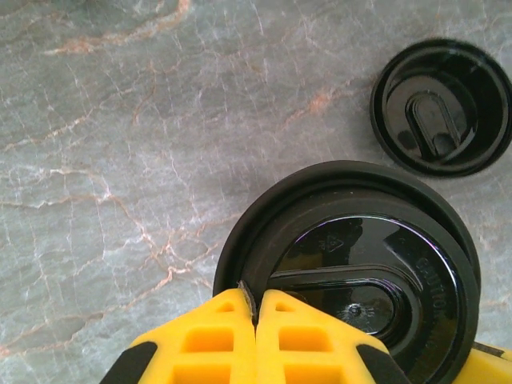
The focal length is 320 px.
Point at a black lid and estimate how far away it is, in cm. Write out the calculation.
Pixel: (442, 114)
Edge pixels: (441, 39), (441, 176)
Apparent size = 176 - 39 = 137 px
Actual size ≈ 8.5 cm
Depth = focal length × actual size / apparent size = 320 × 8.5 / 137 = 19.9 cm
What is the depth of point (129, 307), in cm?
21.0
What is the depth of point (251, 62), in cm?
21.0
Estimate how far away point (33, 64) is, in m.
0.207
